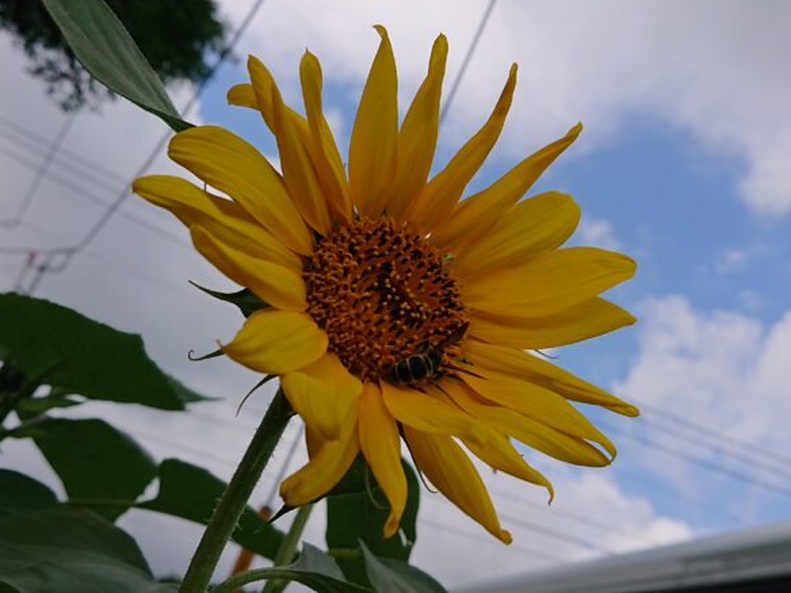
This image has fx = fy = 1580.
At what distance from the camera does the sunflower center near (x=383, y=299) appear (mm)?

382 mm or so.

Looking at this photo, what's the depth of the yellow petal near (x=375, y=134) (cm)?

Maybe 36.5 cm.

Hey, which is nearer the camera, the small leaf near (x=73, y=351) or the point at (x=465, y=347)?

The closer one is the point at (x=465, y=347).

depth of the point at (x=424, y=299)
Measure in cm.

Roughly 38.0 cm from the viewpoint.

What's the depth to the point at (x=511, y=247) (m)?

About 0.384 m.

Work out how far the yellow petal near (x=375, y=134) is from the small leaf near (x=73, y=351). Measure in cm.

Around 12.8 cm.

